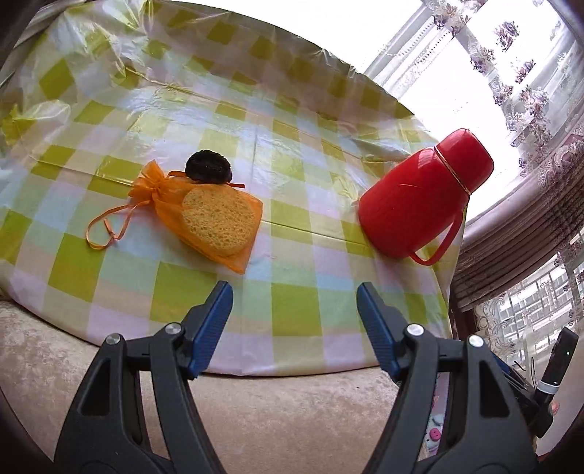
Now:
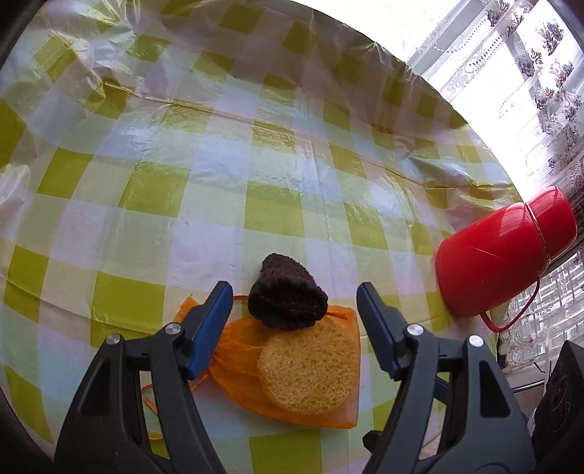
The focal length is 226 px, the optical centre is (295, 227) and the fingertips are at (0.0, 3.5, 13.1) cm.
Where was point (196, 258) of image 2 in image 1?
[165, 156]
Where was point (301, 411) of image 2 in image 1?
[199, 236]
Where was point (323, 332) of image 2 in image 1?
[229, 196]
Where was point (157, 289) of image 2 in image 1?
[138, 165]
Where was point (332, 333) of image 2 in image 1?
[235, 198]
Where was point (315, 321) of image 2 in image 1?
[224, 184]
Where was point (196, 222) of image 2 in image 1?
[169, 141]
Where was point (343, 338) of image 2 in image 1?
[243, 205]
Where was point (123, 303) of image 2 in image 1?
[116, 169]
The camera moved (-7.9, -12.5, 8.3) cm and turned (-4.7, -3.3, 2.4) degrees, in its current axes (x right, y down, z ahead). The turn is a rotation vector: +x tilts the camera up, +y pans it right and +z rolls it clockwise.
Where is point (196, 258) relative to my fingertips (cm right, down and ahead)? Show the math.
Same point in image 1: (165, 156)
Lens distortion: too large to triangulate
Depth ≈ 15.5 cm
Right of the camera ≈ -7.4 cm
Down from the camera ≈ 2.3 cm
Offset = (right, down, depth) - fingertips = (-7.4, 2.3, 15.5) - (0.0, 3.5, 13.1) = (-7.4, -1.2, 2.4) cm
Between the fingers? no
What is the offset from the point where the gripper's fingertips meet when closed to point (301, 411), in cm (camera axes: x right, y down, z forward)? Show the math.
Same point in image 1: (199, 236)
Lens distortion: too large to triangulate
Depth ≈ 11.2 cm
Right of the camera ≈ 0.4 cm
Down from the camera ≈ 12.2 cm
Offset = (right, down, depth) - fingertips = (0.4, 12.2, 11.2) - (0.0, 3.5, 13.1) = (0.4, 8.7, -1.9) cm
Between the fingers? no
